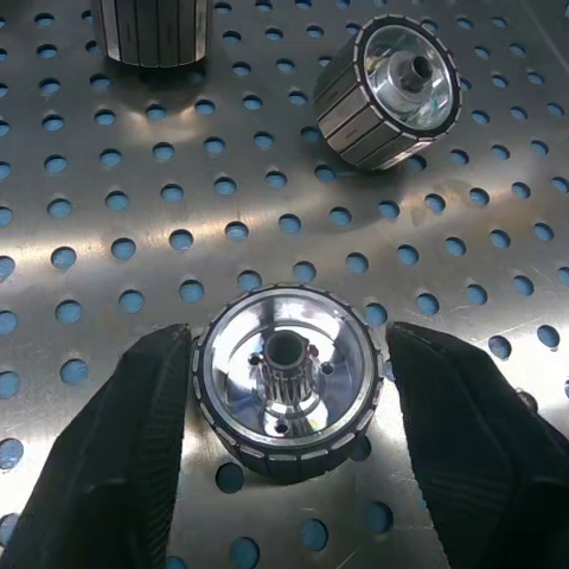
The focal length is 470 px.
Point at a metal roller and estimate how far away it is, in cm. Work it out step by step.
Pixel: (140, 32)
Endpoints: (96, 33), (206, 33)
Apparent span = 206 - 96 = 110 px
Real span ≈ 4.0 cm
Depth = focal length * real span / apparent span = 470 * 4.0 / 110 = 17.1 cm
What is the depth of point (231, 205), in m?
0.155
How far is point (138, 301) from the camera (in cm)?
13.7
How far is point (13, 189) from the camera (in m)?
0.148
